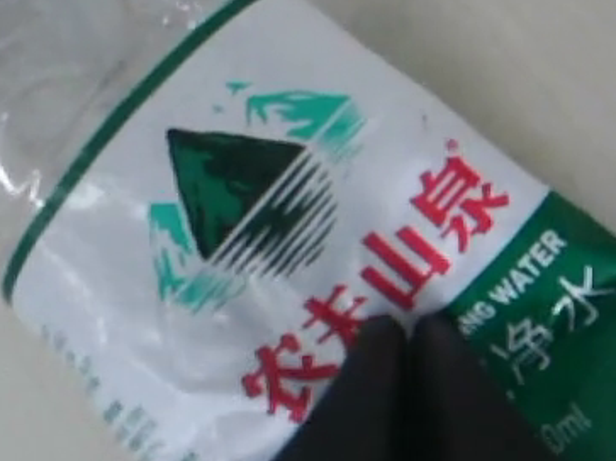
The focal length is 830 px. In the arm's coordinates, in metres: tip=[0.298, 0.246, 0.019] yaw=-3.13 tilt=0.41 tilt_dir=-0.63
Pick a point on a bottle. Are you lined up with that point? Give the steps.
Bottle: pixel (253, 177)
Where the gripper would land: (458, 329)
Offset right in the picture ~ -0.024 m
Offset up in the picture ~ 0.028 m
Picture right, in the arm's axes = (cos(yaw), sin(yaw)) = (cos(-3.13), sin(-3.13)) = (-1.000, -0.012)
Picture up, in the arm's axes = (-sin(yaw), cos(yaw)) = (0.012, -1.000)
Move = offset right * picture right + offset up * picture up = -0.024 * (-1.000, -0.012) + 0.028 * (0.012, -1.000) = (0.024, -0.028) m
New position = tip + move = (0.298, 0.246) + (0.024, -0.028) = (0.322, 0.218) m
Distance to move = sqrt(0.024**2 + (-0.028)**2) = 0.037 m
Lined up (within 0.02 m)? 0.037 >= 0.02, so no
